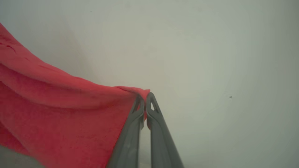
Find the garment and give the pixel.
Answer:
(58, 105)

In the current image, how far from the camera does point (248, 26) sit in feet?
0.905

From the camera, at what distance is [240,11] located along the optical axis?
0.886 ft
